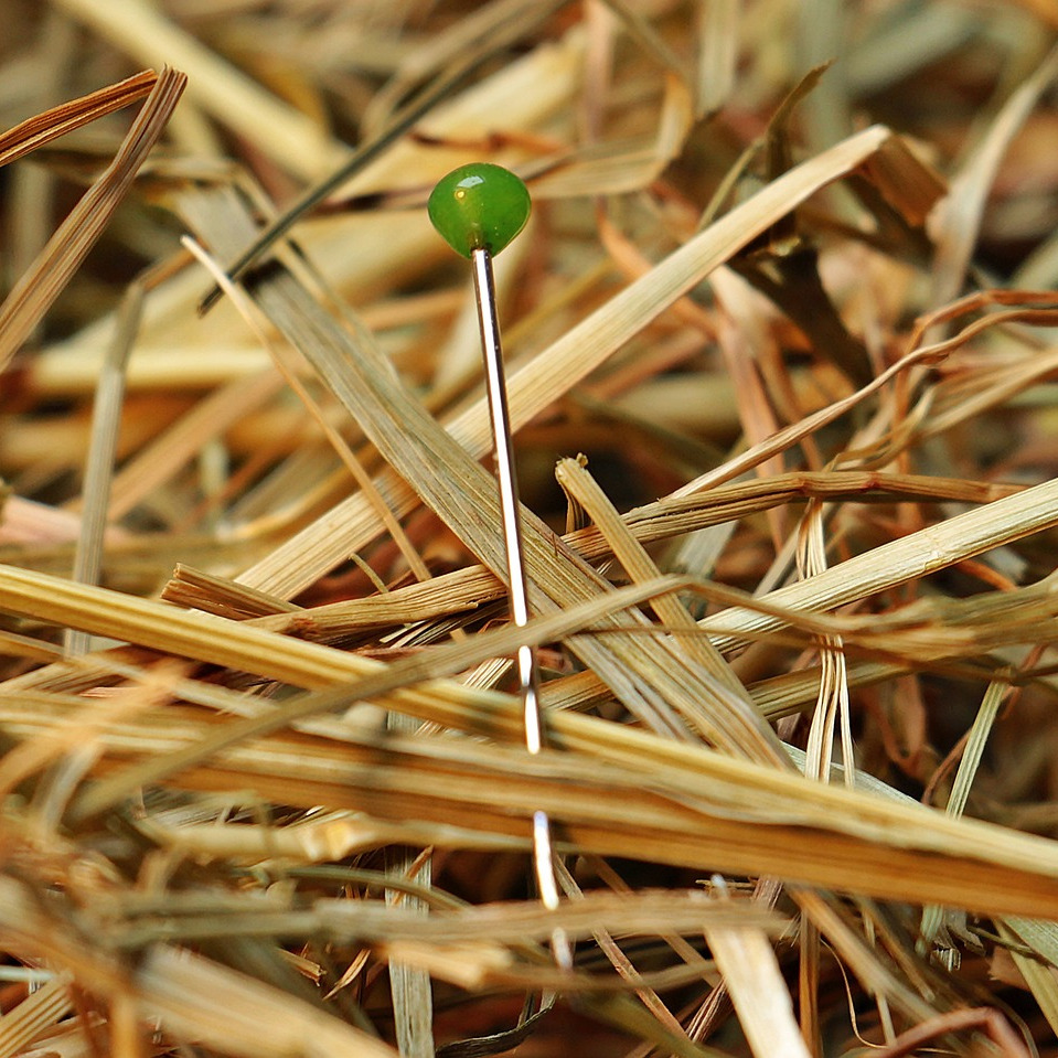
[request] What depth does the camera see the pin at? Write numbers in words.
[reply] Seven centimetres.
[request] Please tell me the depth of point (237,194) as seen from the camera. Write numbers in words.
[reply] Eight centimetres.
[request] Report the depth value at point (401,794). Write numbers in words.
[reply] Six centimetres.
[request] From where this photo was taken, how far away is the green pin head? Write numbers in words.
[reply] Seven centimetres.
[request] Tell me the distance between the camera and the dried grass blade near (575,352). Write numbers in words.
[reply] Seven centimetres.
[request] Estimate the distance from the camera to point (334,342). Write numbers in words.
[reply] Seven centimetres.
